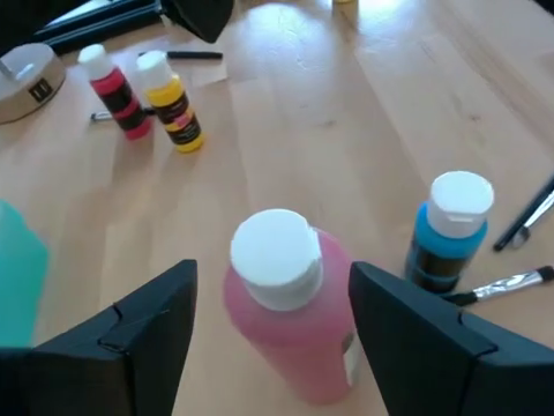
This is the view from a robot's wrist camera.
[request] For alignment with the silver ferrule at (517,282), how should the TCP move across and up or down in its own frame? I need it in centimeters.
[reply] 16.9 centimeters to the right / 6.8 centimeters down
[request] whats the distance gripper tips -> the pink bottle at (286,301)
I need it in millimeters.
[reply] 15 millimeters
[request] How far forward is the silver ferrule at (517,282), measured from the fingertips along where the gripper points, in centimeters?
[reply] 11.2 centimeters
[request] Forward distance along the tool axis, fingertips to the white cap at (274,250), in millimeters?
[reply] 10 millimeters
